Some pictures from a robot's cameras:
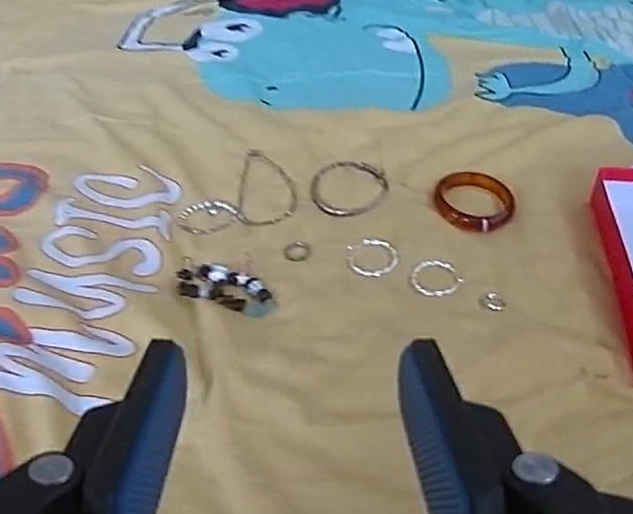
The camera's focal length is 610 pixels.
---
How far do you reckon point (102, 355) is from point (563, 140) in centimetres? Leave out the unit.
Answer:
49.3
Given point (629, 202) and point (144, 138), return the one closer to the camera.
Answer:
point (629, 202)
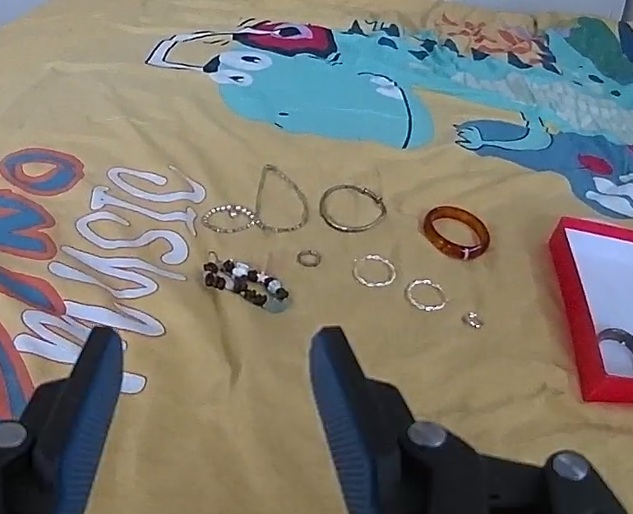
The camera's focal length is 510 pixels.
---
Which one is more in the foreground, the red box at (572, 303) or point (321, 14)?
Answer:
red box at (572, 303)
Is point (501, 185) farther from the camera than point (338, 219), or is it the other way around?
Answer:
point (501, 185)
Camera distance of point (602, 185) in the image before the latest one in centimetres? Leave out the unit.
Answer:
48.5
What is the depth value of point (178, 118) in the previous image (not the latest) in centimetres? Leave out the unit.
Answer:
64.8
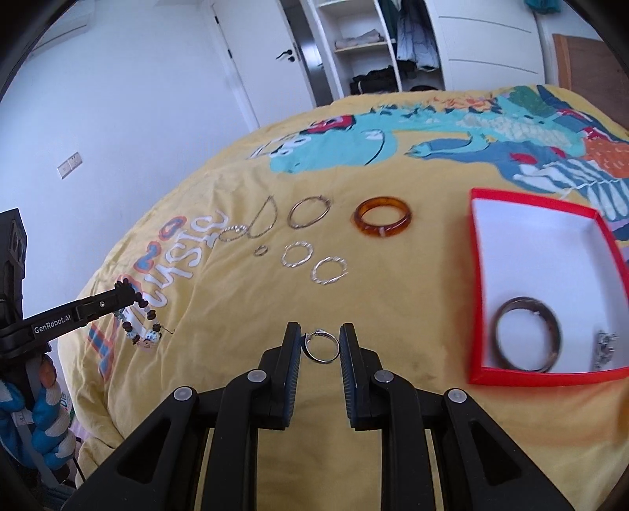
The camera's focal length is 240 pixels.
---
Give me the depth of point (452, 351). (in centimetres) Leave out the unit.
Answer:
16.0
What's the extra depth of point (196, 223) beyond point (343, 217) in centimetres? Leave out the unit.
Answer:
12.2
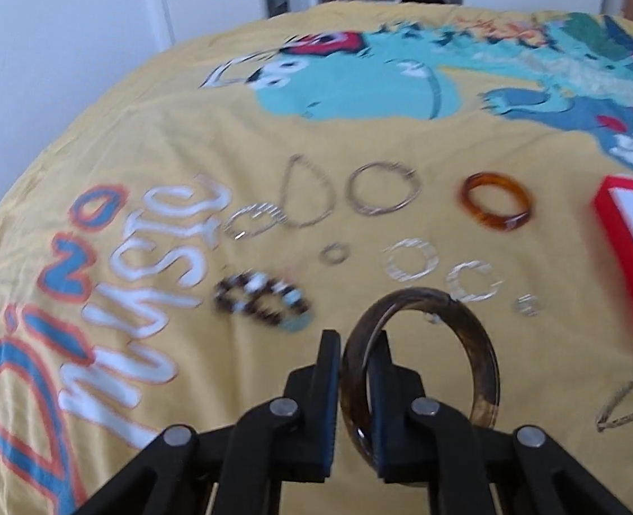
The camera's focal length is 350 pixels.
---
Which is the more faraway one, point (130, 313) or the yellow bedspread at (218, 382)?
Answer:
point (130, 313)
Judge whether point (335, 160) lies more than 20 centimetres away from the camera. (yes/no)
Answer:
Yes.
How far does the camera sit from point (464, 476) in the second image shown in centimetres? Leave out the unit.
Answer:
7.5
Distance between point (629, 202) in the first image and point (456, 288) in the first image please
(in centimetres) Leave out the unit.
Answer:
20.6
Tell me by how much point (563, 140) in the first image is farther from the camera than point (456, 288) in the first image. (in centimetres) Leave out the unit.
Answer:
13.0
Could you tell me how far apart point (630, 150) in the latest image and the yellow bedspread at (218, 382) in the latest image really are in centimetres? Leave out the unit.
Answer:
57.2
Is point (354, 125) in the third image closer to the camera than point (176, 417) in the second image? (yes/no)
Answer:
No.
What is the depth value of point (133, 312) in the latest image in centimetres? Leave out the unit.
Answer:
26.1
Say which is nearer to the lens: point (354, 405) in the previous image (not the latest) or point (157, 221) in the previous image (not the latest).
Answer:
point (354, 405) in the previous image (not the latest)
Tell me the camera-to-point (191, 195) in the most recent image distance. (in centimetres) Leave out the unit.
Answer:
35.7
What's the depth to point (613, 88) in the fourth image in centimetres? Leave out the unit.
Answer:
45.9
